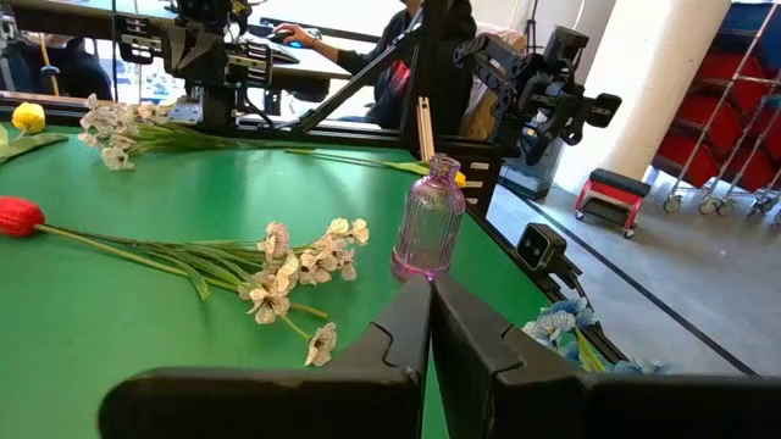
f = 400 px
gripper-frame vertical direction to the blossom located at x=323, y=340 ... Down
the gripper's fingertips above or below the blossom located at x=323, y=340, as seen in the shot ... Above
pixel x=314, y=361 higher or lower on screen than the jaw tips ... Lower
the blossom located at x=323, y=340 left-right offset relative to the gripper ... Left 6.6cm
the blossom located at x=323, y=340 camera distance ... 31.3cm
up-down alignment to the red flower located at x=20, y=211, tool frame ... Down 5.8cm
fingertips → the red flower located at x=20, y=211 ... 43.9cm
